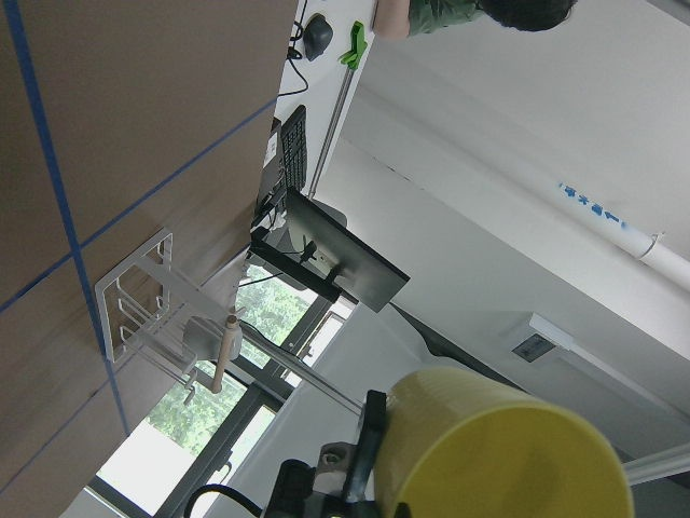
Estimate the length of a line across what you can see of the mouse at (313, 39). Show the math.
True size ≈ 7.6 cm
Edges: (305, 53), (326, 22)
Size in the image = sqrt((326 - 305)^2 + (53 - 22)^2) = 37 px
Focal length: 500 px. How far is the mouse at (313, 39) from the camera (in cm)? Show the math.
Distance = focal length * true size / size in the image = 500 * 7.6 / 37 = 102.7 cm
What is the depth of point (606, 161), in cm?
259.1
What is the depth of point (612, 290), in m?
2.39
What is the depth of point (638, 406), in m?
2.62
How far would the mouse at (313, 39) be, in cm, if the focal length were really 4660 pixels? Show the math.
Distance = focal length * true size / size in the image = 4660 * 7.6 / 37 = 957.2 cm
